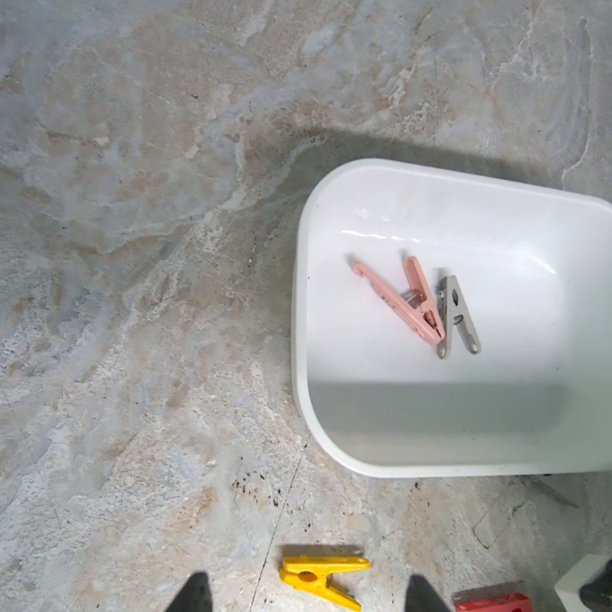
What is the fingertip distance to the yellow clothespin at pixel <305, 572> (millimeters)?

186 millimetres.

The pink clothespin at pixel <421, 314> — how far ahead of the fingertips along the approach axis (millimeters)?

Looks like 208 millimetres.

How far do I need to slide sideways to line up with the pink clothespin at pixel <421, 314> (millimeters)?

79 millimetres to the right, roughly.

